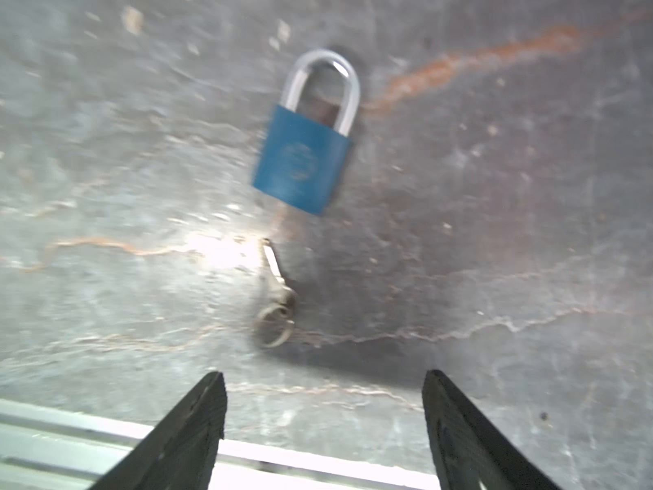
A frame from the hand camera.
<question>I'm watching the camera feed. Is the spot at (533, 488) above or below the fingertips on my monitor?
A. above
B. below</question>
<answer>B.</answer>
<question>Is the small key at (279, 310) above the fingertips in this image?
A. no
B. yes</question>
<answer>B.</answer>
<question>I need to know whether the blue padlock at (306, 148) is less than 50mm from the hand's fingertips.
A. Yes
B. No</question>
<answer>B.</answer>
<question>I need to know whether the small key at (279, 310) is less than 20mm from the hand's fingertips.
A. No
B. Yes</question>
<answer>A.</answer>
